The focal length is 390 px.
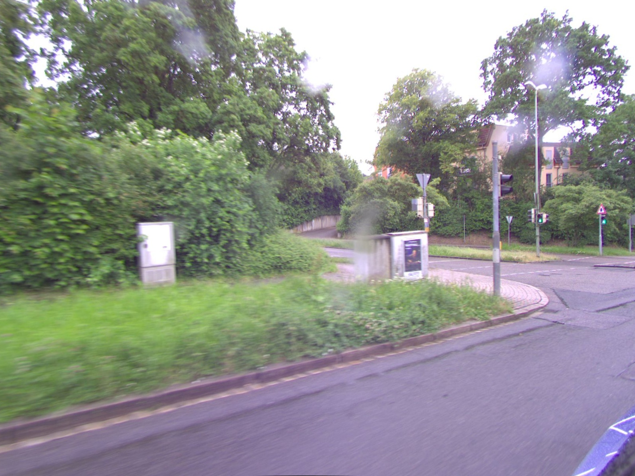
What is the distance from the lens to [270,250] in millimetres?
11637

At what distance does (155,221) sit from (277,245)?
3571 mm

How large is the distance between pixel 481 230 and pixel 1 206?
4292cm

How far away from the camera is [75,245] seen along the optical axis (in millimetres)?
7867

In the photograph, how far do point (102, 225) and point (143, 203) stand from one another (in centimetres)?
117

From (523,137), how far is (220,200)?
44587mm

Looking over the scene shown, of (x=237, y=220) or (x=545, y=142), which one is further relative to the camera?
(x=545, y=142)

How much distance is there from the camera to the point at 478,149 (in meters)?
41.6

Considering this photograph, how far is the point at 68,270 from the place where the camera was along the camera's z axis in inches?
309

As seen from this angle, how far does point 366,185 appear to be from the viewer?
30.9 meters

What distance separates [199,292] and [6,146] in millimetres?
5067

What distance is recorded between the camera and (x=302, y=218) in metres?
49.3

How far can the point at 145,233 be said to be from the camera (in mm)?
8828

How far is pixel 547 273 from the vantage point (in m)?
16.4

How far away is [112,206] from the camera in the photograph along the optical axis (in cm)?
832

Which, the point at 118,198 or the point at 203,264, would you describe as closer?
the point at 118,198

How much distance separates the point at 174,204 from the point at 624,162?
5162 cm

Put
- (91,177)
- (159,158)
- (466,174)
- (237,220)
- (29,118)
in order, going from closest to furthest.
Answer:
(29,118) → (91,177) → (159,158) → (237,220) → (466,174)

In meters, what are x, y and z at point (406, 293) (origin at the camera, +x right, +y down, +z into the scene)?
(1.48, 0.88, 6.58)

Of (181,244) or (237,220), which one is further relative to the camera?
(237,220)

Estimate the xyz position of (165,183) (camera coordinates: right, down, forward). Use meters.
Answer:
(-3.71, -1.28, 9.48)

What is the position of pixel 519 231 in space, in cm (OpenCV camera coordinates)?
(2129, -65, 4210)

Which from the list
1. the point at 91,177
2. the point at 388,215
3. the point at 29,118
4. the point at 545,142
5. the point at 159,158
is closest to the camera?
the point at 29,118
